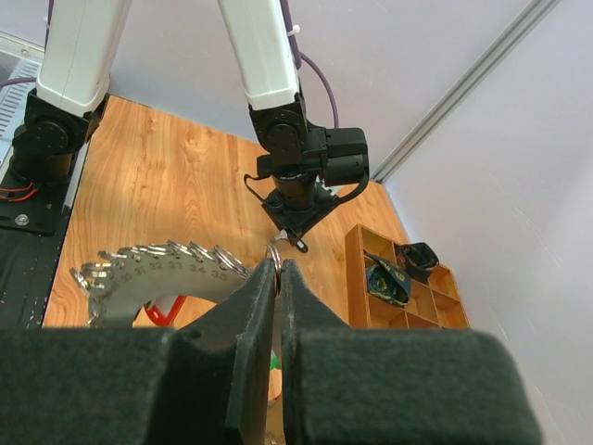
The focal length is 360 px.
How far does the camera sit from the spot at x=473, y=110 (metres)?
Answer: 0.84 metres
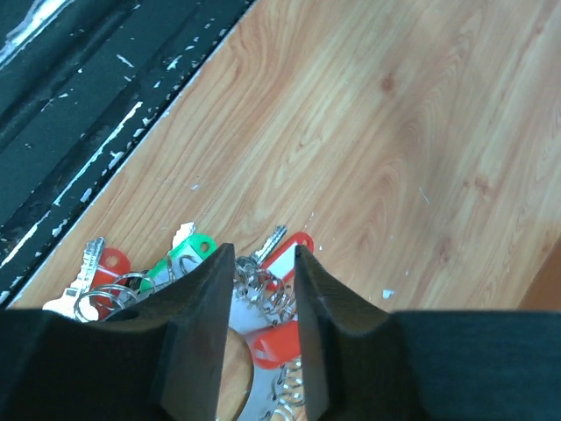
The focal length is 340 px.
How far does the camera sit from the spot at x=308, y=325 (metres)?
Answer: 0.10 metres
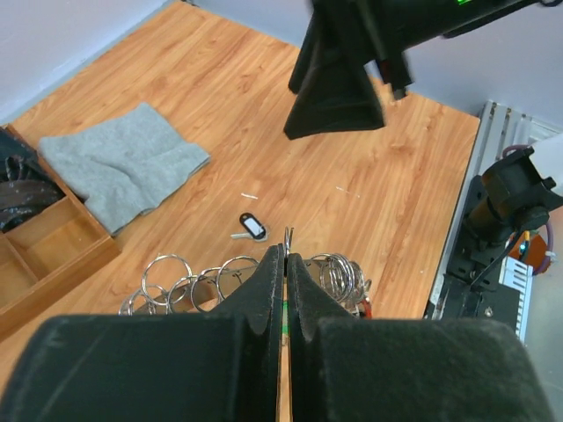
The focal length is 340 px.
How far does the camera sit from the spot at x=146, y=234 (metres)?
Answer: 0.48 metres
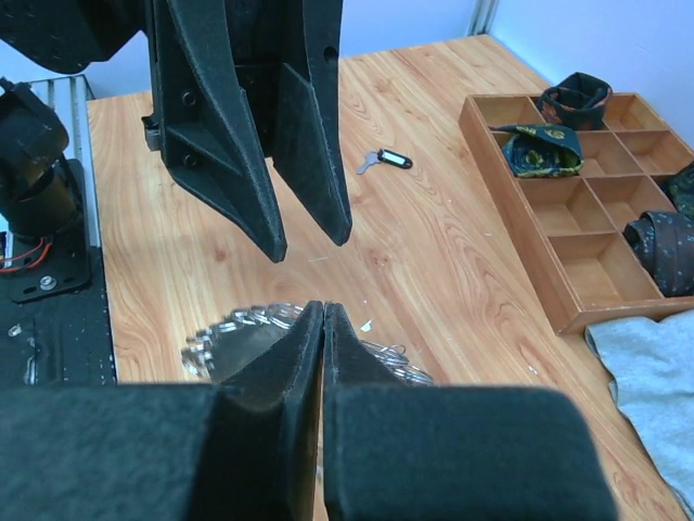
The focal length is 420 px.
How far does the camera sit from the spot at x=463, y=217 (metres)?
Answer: 0.51 metres
